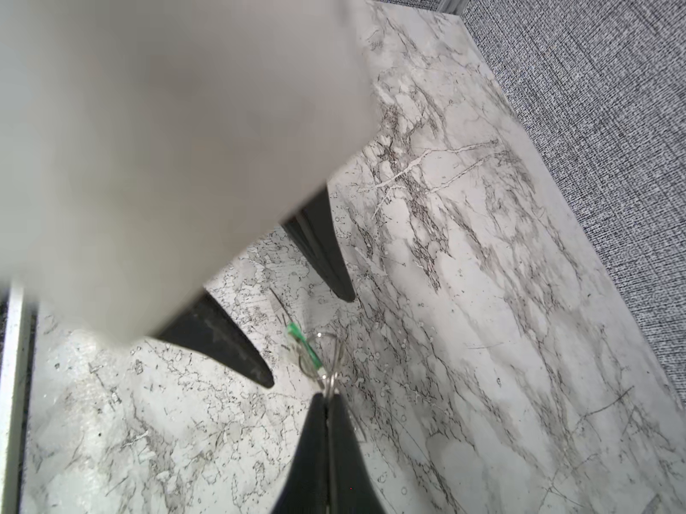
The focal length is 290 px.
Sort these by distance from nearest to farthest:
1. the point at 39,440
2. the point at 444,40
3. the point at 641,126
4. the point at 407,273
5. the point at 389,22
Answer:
the point at 39,440, the point at 407,273, the point at 641,126, the point at 389,22, the point at 444,40

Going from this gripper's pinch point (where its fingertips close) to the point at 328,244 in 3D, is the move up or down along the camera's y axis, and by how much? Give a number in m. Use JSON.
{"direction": "up", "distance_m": 0.052}

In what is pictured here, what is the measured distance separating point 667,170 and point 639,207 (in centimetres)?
5.5

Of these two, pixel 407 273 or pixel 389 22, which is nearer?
pixel 407 273

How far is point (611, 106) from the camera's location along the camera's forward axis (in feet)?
1.553

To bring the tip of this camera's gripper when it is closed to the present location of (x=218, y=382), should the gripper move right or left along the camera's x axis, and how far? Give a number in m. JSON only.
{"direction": "left", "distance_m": 0.104}

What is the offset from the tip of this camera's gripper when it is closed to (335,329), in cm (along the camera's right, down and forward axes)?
(-0.3, 2.3, 20.5)

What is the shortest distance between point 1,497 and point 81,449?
0.045m

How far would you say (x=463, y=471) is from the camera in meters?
0.292

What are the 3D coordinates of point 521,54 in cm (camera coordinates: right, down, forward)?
(35.3, -37.8, 57.5)

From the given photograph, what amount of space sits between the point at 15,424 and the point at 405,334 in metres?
0.330

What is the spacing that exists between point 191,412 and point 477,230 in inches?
15.54

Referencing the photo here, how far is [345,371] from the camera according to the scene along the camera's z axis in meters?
0.289

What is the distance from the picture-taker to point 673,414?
0.404m

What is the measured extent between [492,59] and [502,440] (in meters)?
0.663

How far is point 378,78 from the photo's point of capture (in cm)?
47.4

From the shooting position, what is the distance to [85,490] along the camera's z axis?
202mm

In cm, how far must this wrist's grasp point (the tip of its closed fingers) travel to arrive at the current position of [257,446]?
19.2

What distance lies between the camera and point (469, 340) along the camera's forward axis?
0.346 metres

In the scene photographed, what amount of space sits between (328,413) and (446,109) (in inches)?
21.03

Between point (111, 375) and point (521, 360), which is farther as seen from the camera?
point (521, 360)

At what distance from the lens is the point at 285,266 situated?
307 millimetres

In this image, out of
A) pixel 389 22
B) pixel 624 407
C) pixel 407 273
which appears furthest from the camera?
pixel 389 22

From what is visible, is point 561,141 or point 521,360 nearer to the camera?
point 521,360

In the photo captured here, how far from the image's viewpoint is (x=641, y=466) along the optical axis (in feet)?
1.180

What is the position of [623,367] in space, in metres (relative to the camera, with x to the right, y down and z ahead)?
(0.374, 0.138, 0.408)

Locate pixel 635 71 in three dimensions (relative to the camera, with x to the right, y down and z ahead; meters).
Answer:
(0.435, -0.259, 0.441)
